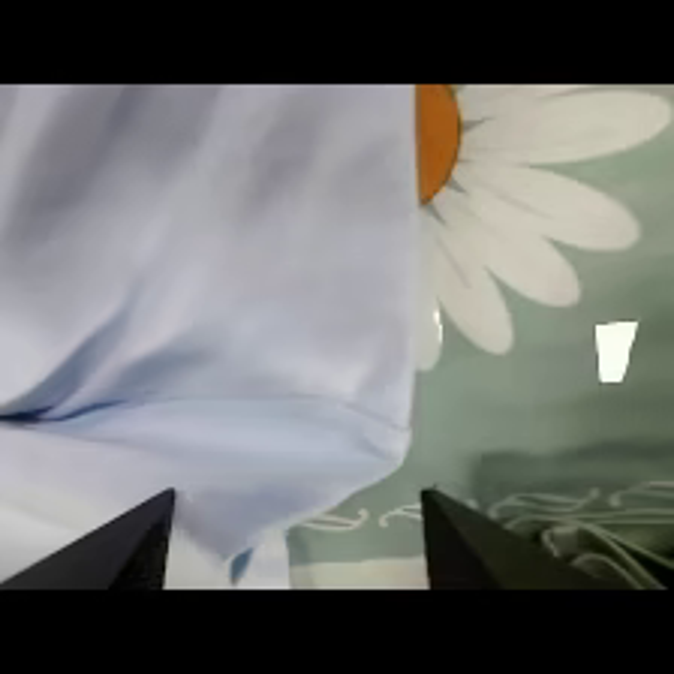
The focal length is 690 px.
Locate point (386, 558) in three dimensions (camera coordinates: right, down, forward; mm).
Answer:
(36, 71, 265)

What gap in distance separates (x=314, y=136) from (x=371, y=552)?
162mm

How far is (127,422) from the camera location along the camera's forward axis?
0.786 ft

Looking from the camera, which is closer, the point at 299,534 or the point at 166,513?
the point at 166,513

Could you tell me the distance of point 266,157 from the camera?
17.0 cm

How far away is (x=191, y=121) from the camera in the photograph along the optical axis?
6.54 inches

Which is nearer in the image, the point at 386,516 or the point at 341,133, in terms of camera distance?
the point at 341,133

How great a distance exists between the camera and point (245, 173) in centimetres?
17.4

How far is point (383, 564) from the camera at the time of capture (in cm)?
26.7

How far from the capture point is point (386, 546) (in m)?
0.261

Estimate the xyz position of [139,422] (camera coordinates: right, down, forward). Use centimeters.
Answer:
(-5.3, 1.7, 23.8)

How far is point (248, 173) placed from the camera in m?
0.174

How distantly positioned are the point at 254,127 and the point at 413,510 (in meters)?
0.144

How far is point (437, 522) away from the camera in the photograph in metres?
0.180

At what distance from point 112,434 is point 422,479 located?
4.26 inches

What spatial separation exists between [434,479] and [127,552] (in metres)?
0.116

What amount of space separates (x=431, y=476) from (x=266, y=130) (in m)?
0.126

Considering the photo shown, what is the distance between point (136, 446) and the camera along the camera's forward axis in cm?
23.9

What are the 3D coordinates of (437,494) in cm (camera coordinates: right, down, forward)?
(4.0, 3.3, 19.1)

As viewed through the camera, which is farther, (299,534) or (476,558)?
(299,534)

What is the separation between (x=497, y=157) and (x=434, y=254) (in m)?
0.029
